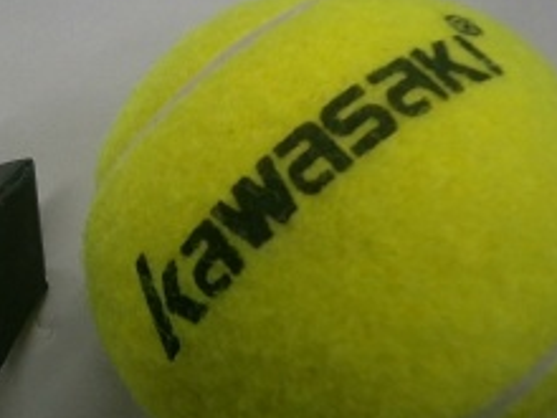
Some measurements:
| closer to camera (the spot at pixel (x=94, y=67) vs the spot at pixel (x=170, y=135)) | The spot at pixel (x=170, y=135). |
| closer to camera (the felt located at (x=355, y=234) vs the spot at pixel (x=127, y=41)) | The felt located at (x=355, y=234). |
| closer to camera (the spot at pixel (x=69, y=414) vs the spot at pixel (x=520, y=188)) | The spot at pixel (x=520, y=188). |
